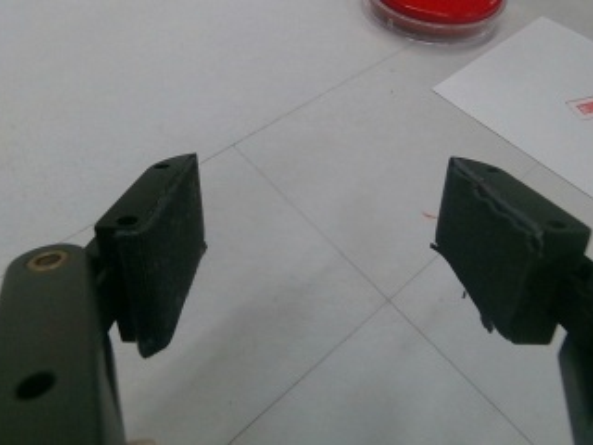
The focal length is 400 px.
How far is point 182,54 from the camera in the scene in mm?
206

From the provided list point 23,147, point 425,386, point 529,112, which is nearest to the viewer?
point 425,386

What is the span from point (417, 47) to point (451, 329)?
156mm

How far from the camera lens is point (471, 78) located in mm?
205

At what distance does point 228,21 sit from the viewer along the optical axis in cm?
22.3

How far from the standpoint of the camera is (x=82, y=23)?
21.7cm

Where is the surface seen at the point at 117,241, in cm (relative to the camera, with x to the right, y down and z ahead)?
(-3.3, 0.4, 7.5)

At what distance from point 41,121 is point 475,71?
0.693 feet

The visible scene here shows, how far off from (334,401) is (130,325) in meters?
0.07

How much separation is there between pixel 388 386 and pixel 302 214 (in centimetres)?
6.8

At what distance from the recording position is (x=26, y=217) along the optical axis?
0.492ft

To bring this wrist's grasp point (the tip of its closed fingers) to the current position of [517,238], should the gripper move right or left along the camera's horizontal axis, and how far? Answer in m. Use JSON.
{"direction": "right", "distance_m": 0.039}

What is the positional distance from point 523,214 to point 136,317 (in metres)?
0.08

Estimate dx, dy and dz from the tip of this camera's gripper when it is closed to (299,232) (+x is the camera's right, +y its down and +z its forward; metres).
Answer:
(-0.003, 0.008, 0.045)

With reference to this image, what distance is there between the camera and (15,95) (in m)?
0.18

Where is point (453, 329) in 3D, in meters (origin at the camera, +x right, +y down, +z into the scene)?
(0.052, 0.036, 0.135)

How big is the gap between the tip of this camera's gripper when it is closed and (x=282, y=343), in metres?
0.05

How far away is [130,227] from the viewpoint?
0.07m

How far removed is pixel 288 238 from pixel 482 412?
0.08m

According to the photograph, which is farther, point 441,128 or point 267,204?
point 441,128

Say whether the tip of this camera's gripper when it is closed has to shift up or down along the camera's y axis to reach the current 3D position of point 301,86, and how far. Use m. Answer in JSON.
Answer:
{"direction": "up", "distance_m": 0.062}

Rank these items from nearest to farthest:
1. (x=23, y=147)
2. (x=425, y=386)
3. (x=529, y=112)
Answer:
(x=425, y=386) → (x=23, y=147) → (x=529, y=112)

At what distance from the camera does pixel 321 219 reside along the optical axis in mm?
156

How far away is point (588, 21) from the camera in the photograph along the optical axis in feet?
0.78

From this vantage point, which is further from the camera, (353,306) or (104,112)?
(104,112)

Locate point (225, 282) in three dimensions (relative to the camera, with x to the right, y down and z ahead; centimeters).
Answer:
(-2.5, 2.1, 14.0)

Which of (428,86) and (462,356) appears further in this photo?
(428,86)
